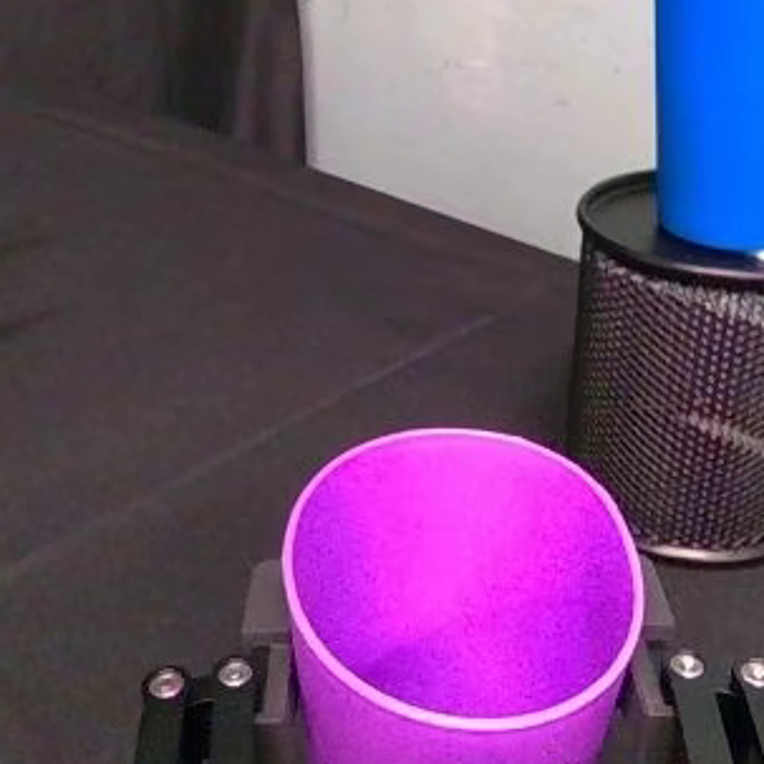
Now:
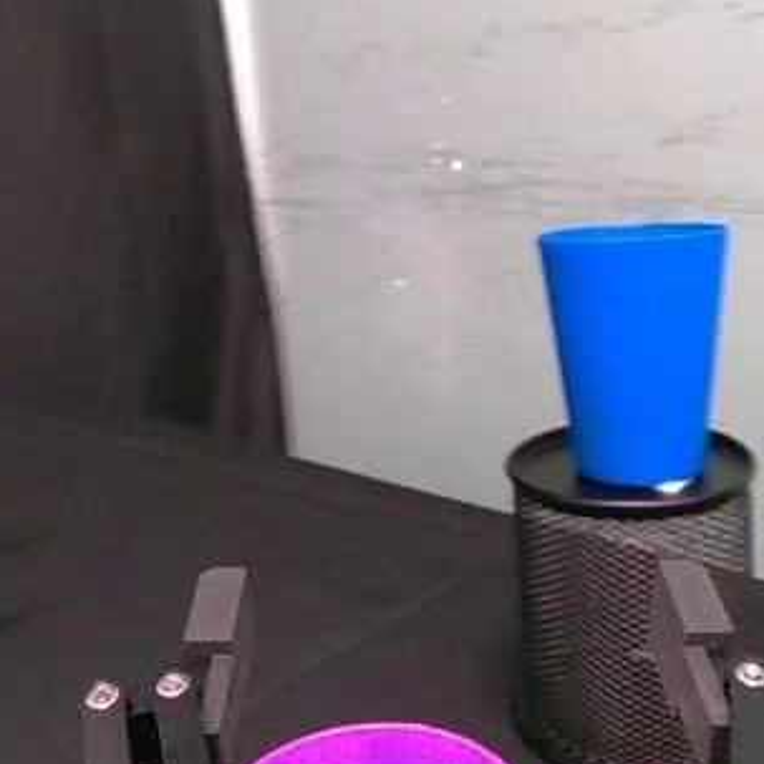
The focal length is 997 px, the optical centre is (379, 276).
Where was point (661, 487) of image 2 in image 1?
[758, 255]
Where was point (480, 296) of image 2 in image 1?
[529, 7]
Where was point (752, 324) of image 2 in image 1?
out of view
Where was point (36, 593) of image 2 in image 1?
[42, 298]
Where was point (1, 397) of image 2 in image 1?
[6, 80]
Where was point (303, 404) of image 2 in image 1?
[326, 110]
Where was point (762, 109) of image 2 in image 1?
out of view
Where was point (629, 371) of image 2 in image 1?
[750, 118]
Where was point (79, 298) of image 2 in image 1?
out of view
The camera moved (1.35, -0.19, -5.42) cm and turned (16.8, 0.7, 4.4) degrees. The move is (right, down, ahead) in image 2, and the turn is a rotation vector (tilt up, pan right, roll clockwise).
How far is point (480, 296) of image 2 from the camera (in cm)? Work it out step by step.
In image 1: (529, 7)
Lens distortion: small
Corrected for the turn = (529, 7) rotated by (-16.8, -0.7, -4.4) degrees = (502, 296)
Shift in x = 502 − 480 = 22 px
Pixels from centre = 502 − 379 = 123 px
Depth = (focal length × move right − pixels from centre × move ahead) ÷ shift = (997 × 1.35 − 123 × (-5.42)) ÷ 22 = (1345.95 − (-666.66)) ÷ 22 = 2012.61 ÷ 22 = 91.5 cm
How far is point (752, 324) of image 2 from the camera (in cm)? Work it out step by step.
In image 1: out of view, so can't triangulate
Estimated depth ≈ 72.4 cm
